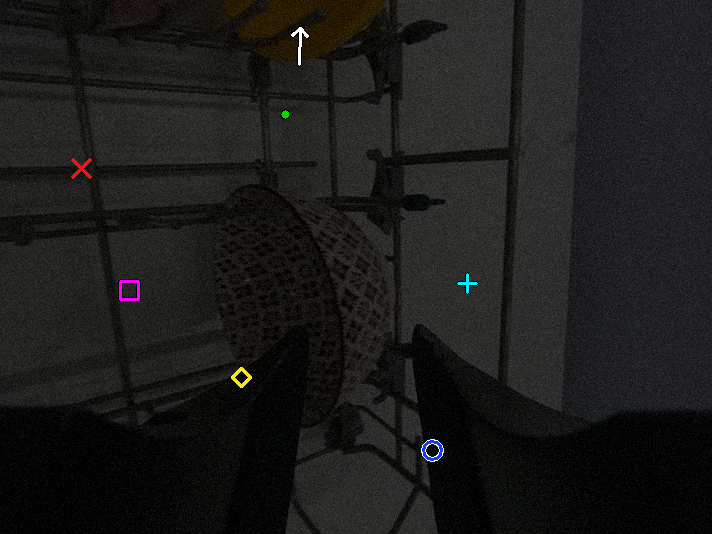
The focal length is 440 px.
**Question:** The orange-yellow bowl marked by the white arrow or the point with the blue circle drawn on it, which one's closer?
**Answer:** The point with the blue circle drawn on it

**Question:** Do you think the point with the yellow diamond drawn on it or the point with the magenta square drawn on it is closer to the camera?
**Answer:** The point with the yellow diamond drawn on it

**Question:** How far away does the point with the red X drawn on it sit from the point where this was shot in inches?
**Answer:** 8.3 in

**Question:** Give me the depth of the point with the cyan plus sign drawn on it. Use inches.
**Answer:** 15.9 in

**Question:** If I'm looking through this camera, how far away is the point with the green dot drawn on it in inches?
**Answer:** 11.1 in

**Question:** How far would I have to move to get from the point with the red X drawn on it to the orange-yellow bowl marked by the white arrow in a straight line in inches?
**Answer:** 5.0 in

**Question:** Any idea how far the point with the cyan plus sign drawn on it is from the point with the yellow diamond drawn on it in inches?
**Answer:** 12.9 in

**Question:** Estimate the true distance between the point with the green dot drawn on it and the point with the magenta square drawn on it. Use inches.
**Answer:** 5.6 in

